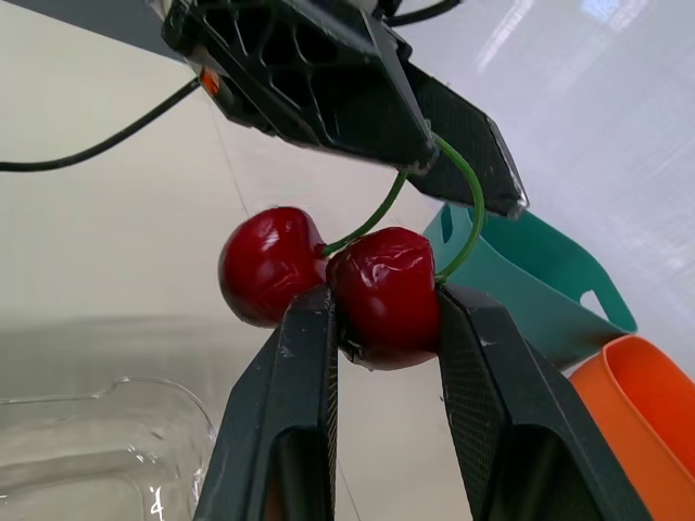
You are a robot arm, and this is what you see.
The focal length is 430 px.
Tell me the distance from the camera to point <429, 143>. Report lengths in centimeters. Roughly is fine. Reply in plain English. -> It's about 9 cm away.
Measure the straight-line distance from point <273, 66> to point <269, 389>. Report lengths in centimeters. Roughly is fine. Reply in plain English. -> About 6 cm apart.
what depth is point <332, 136> at
Report lengths in centimeters. Roughly is fine. Reply in plain English. -> Somewhere near 9 cm.
